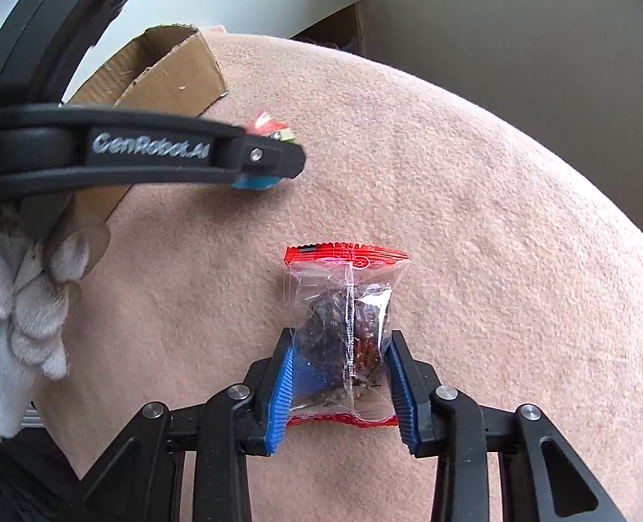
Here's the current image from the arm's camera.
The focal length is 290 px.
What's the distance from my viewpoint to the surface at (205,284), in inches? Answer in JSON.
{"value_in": 5.5}
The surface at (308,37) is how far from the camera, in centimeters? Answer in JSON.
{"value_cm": 58.1}
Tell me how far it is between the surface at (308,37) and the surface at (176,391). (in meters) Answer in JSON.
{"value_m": 0.789}
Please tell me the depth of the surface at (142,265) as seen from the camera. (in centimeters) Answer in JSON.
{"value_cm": 15.2}
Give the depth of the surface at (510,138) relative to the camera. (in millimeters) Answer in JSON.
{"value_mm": 128}
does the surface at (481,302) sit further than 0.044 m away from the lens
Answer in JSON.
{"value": true}
